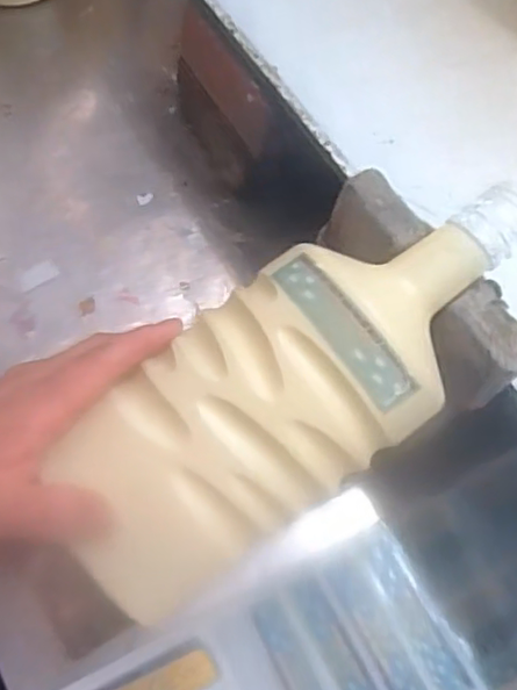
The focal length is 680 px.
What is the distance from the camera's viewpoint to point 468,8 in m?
0.461

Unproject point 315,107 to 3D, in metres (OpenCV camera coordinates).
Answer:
(0.030, -0.140, 0.404)

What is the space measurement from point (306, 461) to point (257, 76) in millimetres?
243

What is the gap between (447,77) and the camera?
1.410ft

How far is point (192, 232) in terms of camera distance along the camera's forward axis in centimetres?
50.0

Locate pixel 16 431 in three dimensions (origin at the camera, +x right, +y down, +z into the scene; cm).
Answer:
(-11.1, 3.9, 29.9)

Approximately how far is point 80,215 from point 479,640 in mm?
363

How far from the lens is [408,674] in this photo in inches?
16.10

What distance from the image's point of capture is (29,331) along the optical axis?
1.465 feet

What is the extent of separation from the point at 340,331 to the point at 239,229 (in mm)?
220

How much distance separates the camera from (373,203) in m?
0.345

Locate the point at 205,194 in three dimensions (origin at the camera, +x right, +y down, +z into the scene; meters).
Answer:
(-0.044, -0.115, 0.512)

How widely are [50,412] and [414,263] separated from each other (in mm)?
179

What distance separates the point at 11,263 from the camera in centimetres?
45.9

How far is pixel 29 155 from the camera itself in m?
0.496

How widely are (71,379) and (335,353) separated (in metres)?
0.119

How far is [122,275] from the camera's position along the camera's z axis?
1.549 feet
